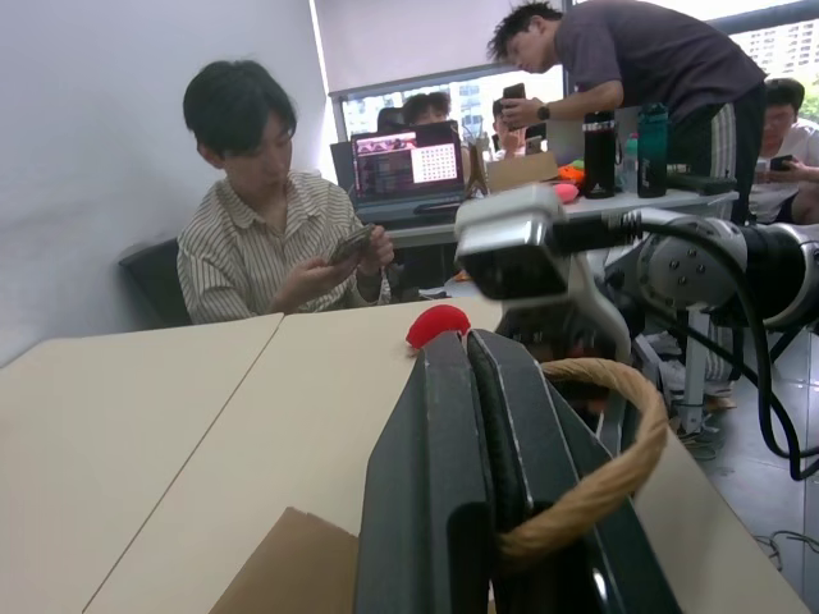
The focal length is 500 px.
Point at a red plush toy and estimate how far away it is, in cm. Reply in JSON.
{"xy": [442, 319], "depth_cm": 57.0}
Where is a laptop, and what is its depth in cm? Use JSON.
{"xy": [407, 166], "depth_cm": 145.3}
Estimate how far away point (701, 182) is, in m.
1.14
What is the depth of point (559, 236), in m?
0.22
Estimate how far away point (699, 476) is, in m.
0.34
